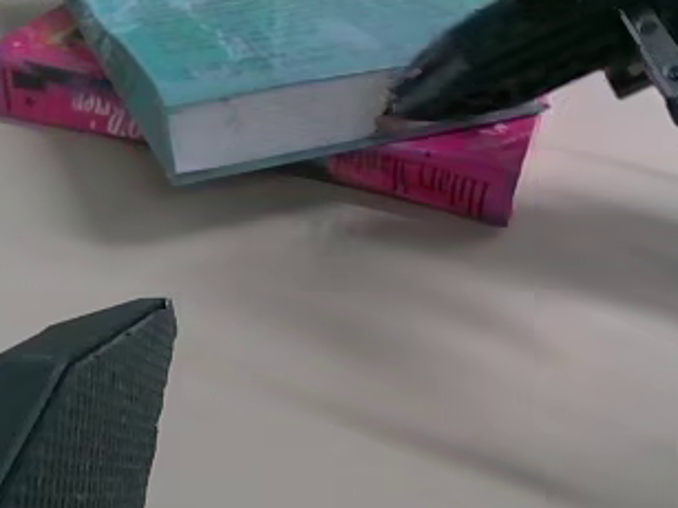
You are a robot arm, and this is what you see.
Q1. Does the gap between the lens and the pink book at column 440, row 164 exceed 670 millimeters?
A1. no

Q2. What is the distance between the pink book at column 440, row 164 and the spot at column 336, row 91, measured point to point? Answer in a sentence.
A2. The estimated distance from the spot at column 336, row 91 to the pink book at column 440, row 164 is 5.1 centimeters.

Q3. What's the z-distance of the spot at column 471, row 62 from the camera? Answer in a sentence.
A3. The depth of the spot at column 471, row 62 is 30.3 centimeters.

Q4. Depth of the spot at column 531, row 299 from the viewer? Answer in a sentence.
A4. Looking through the camera, the spot at column 531, row 299 is about 29.8 centimeters away.

